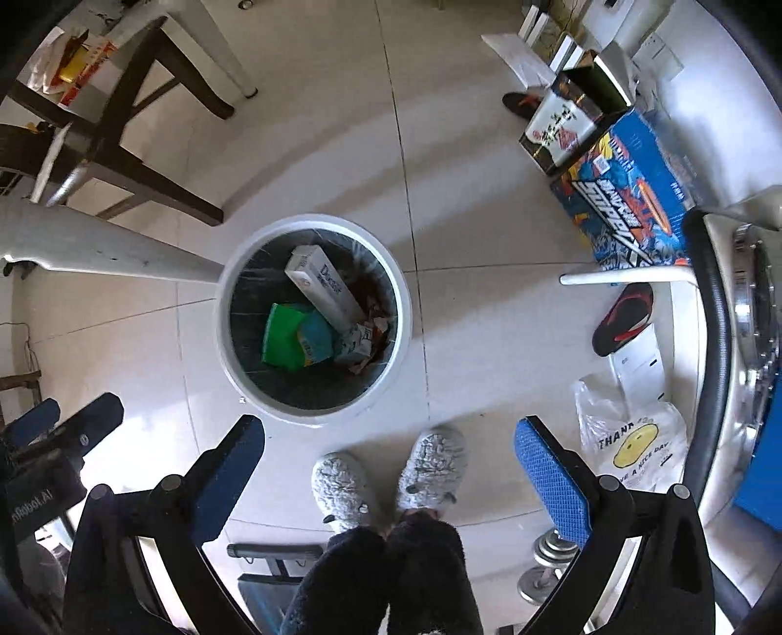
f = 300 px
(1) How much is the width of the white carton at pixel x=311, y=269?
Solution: ~6cm
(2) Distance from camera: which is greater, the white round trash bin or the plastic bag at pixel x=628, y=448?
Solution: The plastic bag
